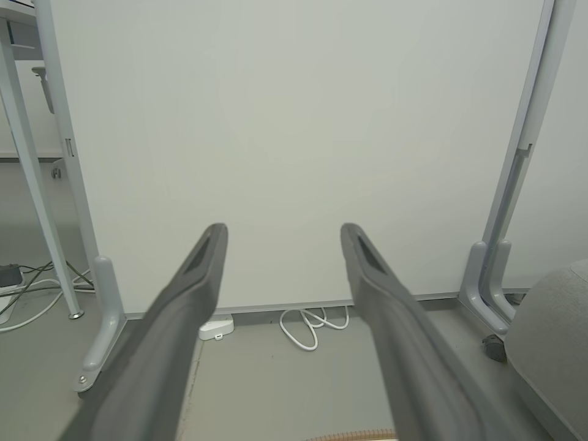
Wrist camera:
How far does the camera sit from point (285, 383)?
26.7 inches.
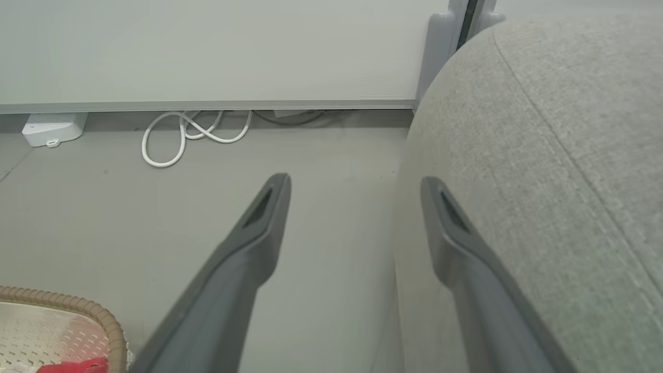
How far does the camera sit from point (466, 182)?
6.6 inches.
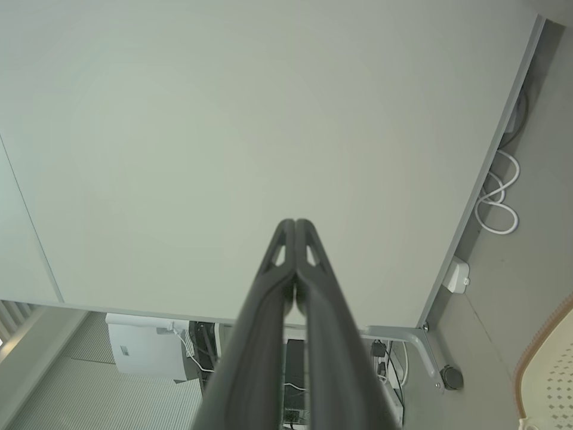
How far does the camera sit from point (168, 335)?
44.6 inches.
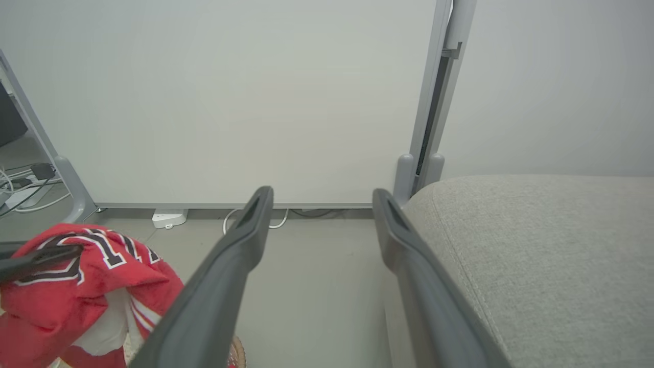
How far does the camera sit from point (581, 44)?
19.3 inches.
